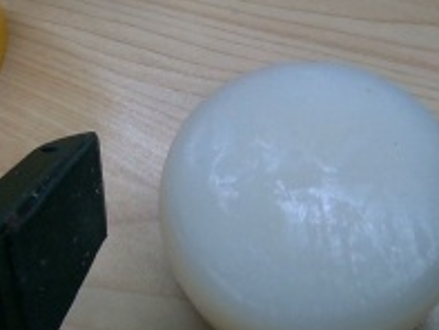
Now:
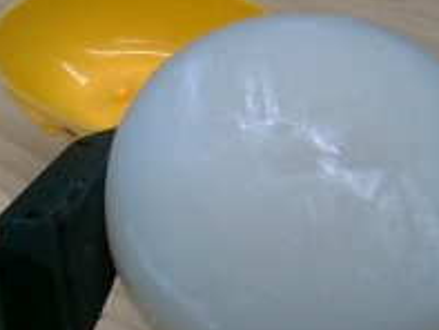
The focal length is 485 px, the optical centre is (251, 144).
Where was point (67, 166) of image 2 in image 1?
on the gripper
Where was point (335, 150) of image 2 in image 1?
moved
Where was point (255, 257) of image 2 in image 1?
moved
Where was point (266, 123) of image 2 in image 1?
moved
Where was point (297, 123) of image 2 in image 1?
moved
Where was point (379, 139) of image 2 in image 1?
moved
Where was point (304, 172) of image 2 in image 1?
moved
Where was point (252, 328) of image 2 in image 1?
moved
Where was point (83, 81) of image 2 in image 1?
out of view
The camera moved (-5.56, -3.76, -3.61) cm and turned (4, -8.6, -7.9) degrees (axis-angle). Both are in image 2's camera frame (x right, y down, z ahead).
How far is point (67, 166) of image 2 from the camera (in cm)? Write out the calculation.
Same point in image 1: it moves with the camera, so can't triangulate
Depth by eye ≈ 8.2 cm
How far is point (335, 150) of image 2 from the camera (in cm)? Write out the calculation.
Same point in image 1: it moved, so can't triangulate
Depth by eye ≈ 7.3 cm
